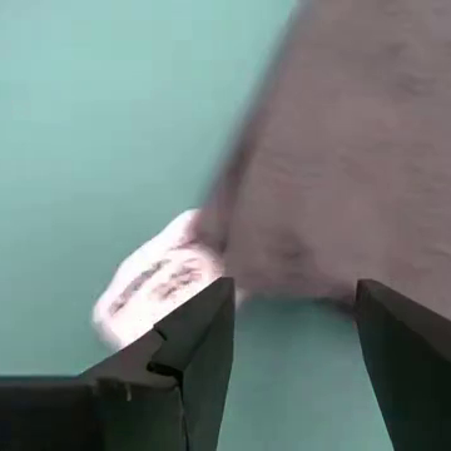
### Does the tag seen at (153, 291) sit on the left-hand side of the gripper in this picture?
yes

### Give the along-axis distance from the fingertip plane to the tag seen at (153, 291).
28 mm in the pointing direction.

